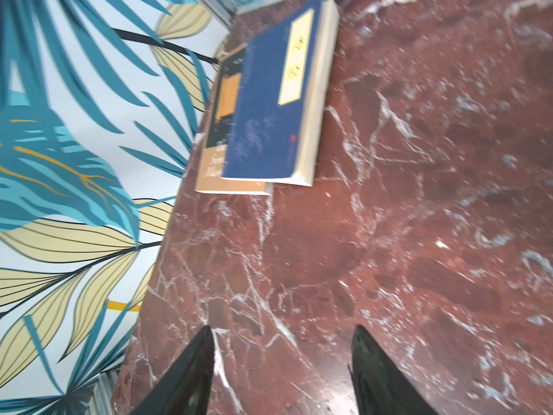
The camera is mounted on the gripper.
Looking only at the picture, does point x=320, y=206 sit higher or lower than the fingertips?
Higher.
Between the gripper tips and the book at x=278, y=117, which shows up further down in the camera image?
The gripper tips.
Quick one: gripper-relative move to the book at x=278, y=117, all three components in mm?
Left 4 mm / up 53 mm / forward 207 mm.
